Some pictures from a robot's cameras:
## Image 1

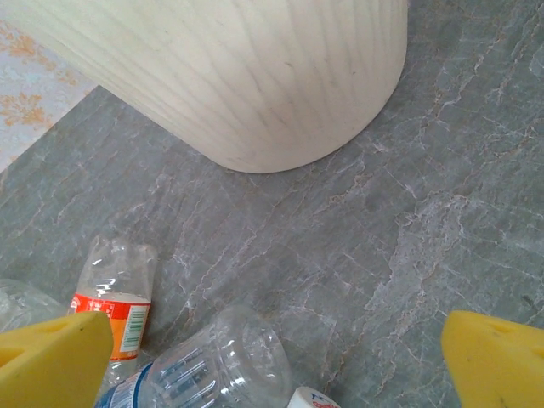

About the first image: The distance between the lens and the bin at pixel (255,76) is 0.171 meters.
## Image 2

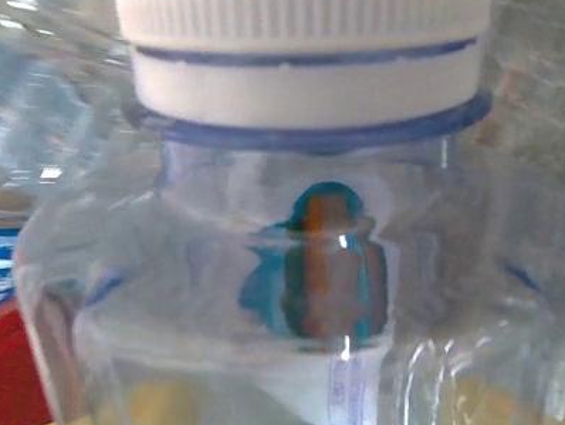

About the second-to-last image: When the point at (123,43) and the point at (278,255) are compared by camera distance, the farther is the point at (278,255).
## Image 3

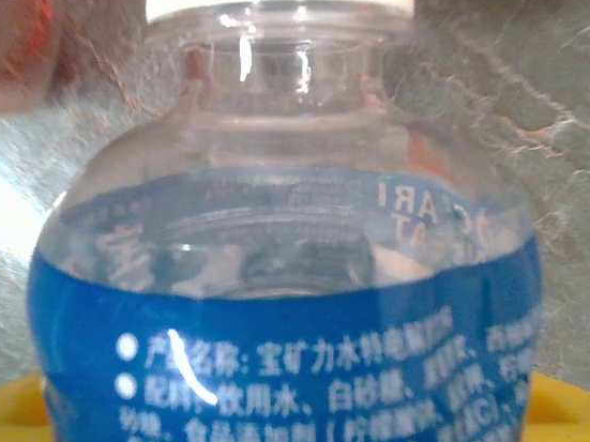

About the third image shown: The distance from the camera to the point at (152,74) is 0.095 meters.
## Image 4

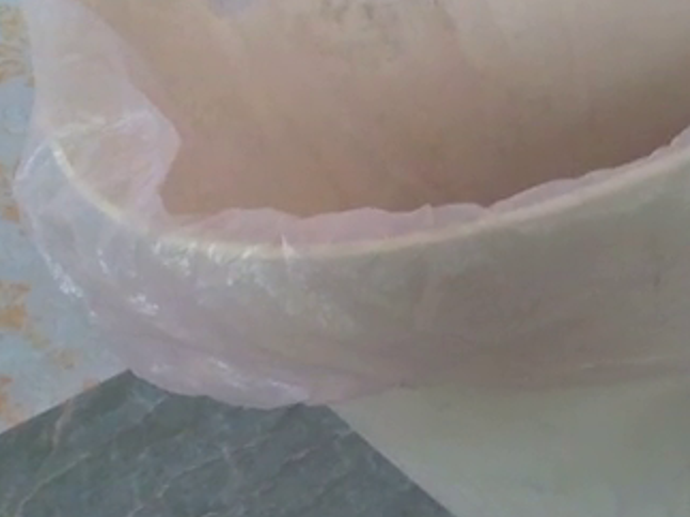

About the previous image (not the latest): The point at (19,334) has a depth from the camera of 0.109 meters.
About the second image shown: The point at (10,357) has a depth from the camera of 0.171 meters.
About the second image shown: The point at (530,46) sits 0.096 meters from the camera.
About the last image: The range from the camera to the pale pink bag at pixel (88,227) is 0.183 meters.
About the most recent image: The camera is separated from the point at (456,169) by 0.423 meters.
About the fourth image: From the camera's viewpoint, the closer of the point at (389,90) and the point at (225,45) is the point at (225,45).
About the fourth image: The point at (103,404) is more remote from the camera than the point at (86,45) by 0.367 meters.
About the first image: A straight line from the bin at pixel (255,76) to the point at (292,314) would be 0.156 meters long.
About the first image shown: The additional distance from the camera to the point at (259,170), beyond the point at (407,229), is 0.054 meters.
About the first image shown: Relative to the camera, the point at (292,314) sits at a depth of 0.230 meters.
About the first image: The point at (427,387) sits 0.185 meters from the camera.
